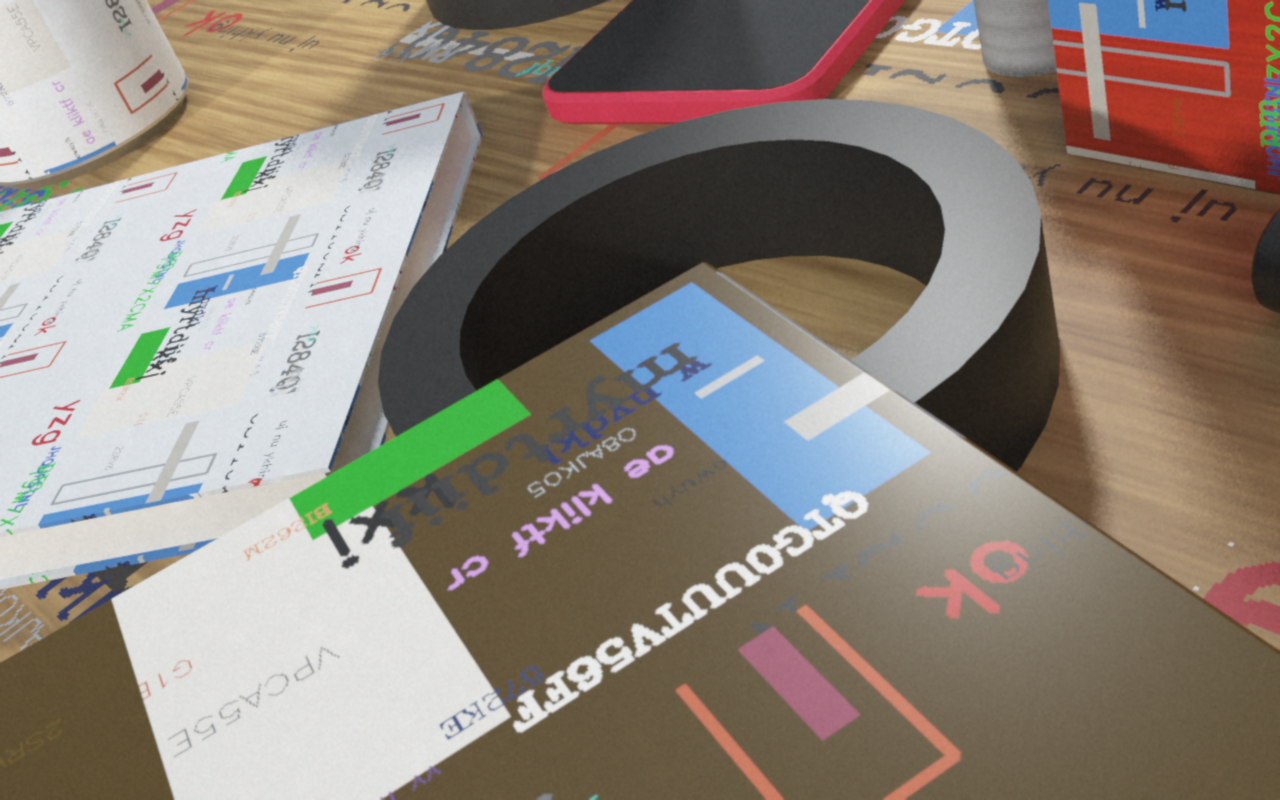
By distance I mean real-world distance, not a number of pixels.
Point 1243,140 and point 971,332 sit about 7 centimeters from each other.
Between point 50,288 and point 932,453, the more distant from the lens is point 50,288.
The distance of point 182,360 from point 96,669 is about 15 centimeters.
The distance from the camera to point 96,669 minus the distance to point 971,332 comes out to -6 centimeters.
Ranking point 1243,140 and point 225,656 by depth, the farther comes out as point 1243,140.
